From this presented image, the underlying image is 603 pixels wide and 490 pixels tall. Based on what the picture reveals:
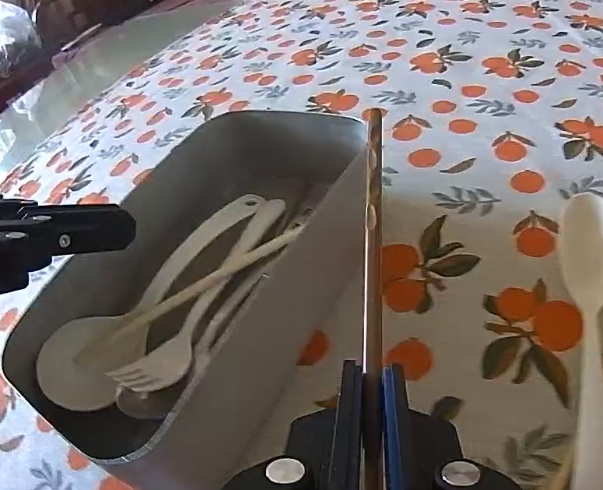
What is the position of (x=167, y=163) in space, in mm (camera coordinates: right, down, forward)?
(-82, -49, 280)

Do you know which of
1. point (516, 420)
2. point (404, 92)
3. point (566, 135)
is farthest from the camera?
point (404, 92)

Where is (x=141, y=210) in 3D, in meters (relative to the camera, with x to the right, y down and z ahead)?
(-0.094, -0.020, 0.271)

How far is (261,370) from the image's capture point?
0.19 metres

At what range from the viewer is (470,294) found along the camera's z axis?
217 millimetres

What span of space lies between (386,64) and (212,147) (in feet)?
0.68

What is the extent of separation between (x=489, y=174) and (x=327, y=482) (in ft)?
0.79

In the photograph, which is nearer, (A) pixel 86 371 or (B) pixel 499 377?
(B) pixel 499 377

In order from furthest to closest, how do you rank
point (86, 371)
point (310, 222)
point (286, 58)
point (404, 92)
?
point (286, 58), point (404, 92), point (86, 371), point (310, 222)

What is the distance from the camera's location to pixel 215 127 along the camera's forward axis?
30.0 centimetres

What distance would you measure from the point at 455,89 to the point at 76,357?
0.33 m

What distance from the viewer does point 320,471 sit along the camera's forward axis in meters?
0.08

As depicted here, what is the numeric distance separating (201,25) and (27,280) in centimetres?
68.2

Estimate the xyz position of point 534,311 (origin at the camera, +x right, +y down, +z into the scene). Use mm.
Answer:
(106, 31, 199)

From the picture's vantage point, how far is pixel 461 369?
191 mm

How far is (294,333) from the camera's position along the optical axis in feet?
0.68

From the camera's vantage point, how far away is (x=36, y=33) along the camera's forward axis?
1501 mm

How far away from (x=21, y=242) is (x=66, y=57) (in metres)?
1.63

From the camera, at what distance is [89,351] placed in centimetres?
23.0

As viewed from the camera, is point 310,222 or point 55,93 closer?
point 310,222

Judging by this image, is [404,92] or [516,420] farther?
[404,92]

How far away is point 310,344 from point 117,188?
250 mm

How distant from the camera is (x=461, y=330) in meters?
0.20
